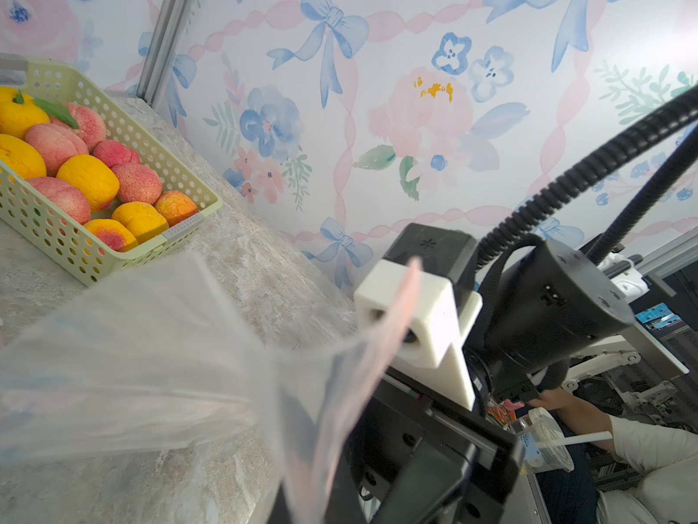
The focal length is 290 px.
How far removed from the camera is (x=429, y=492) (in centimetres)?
11.8

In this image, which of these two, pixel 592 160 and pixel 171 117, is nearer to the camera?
pixel 592 160

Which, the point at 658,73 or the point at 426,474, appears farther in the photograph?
the point at 658,73

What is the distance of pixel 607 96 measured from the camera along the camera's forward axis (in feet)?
1.749

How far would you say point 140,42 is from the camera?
56.9 cm

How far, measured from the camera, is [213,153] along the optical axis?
0.687 metres

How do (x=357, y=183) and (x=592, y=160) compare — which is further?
(x=357, y=183)

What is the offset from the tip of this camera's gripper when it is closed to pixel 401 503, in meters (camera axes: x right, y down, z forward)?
(0.030, 0.036, 0.022)

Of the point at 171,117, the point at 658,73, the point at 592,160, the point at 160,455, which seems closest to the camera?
the point at 592,160

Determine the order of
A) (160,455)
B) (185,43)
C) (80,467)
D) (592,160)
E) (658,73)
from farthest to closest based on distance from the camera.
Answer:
(185,43), (658,73), (160,455), (80,467), (592,160)

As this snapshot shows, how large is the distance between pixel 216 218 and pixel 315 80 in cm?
32.8

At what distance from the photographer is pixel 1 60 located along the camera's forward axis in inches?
12.60

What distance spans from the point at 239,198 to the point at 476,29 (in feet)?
1.729

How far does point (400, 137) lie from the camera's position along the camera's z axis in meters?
0.606

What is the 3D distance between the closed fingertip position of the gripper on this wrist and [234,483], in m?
0.295

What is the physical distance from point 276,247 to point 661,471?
52.01 inches

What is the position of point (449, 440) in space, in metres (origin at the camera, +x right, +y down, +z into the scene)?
(0.043, 0.075, 0.135)

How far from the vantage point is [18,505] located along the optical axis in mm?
190

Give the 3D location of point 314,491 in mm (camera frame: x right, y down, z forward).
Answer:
(-8, 48, 65)

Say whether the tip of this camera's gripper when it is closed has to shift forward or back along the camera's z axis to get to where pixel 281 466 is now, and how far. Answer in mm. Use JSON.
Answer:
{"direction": "back", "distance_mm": 22}

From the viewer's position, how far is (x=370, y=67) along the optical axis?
0.571 meters

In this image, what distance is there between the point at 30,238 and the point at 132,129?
0.218 meters

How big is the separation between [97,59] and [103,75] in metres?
0.034

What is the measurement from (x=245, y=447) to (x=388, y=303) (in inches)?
12.89

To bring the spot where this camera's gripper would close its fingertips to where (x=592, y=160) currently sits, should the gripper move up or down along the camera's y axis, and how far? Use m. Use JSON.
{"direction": "up", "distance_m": 0.087}

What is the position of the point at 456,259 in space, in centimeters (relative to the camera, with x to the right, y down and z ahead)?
(3.9, -0.1, 11.3)

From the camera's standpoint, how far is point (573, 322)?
0.169 m
